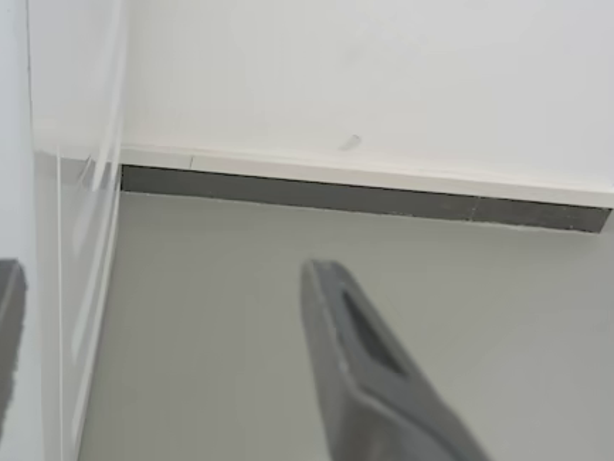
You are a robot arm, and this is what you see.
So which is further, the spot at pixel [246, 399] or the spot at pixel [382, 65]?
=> the spot at pixel [382, 65]
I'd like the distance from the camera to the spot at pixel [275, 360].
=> around 77.1 cm
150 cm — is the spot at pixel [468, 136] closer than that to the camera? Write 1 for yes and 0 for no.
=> 1
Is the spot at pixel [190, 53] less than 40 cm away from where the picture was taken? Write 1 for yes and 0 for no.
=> 0
